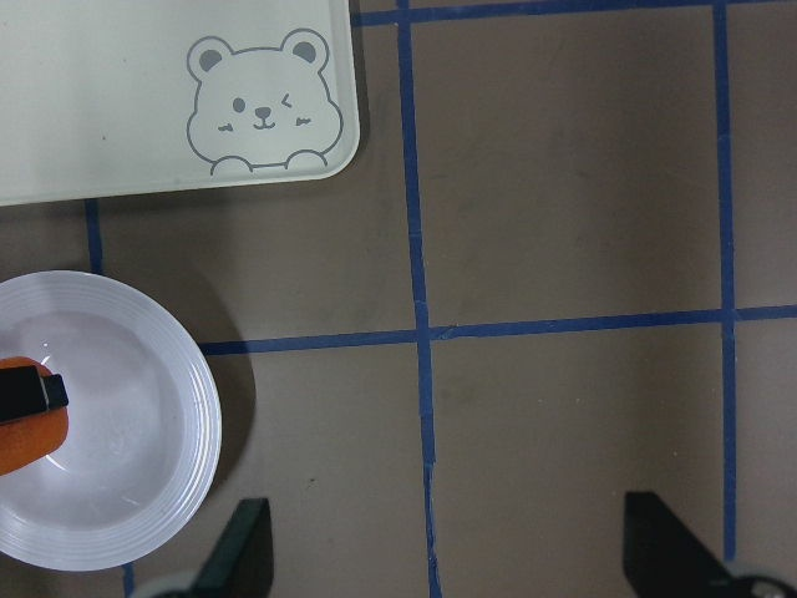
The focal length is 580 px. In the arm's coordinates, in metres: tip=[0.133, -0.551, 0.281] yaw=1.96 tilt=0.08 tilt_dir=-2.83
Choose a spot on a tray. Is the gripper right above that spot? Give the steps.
Tray: pixel (142, 96)
Where the gripper would land: (415, 363)
Offset right in the image ≈ -0.199 m
Offset up in the image ≈ 0.205 m
Image right, in the arm's axes = (cos(yaw), sin(yaw)) = (cos(1.96), sin(1.96)) = (-0.379, 0.925)
Image up, in the arm's axes = (-sin(yaw), cos(yaw)) = (-0.925, -0.379)
Move = offset right × image right + offset up × image up = -0.199 × (-0.379, 0.925) + 0.205 × (-0.925, -0.379) = (-0.114, -0.262) m
Goal = tip + move = (0.133, -0.551) + (-0.114, -0.262) = (0.019, -0.813) m
Distance to move = √((-0.114)² + (-0.262)²) = 0.286 m
Lined up (within 0.02 m)? 0.286 ≥ 0.02, so no
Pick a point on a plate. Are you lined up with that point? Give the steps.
Plate: pixel (95, 505)
Where the gripper would land: (415, 363)
Offset right in the image ≈ -0.249 m
Offset up in the image ≈ -0.104 m
Image right, in the arm's axes = (cos(yaw), sin(yaw)) = (cos(1.96), sin(1.96)) = (-0.379, 0.925)
Image up, in the arm's axes = (-sin(yaw), cos(yaw)) = (-0.925, -0.379)
Move = offset right × image right + offset up × image up = -0.249 × (-0.379, 0.925) + (-0.104) × (-0.925, -0.379) = (0.191, -0.191) m
Goal = tip + move = (0.133, -0.551) + (0.191, -0.191) = (0.324, -0.742) m
Distance to move = √(0.191² + (-0.191)²) = 0.270 m
Lined up (within 0.02 m)? 0.270 ≥ 0.02, so no
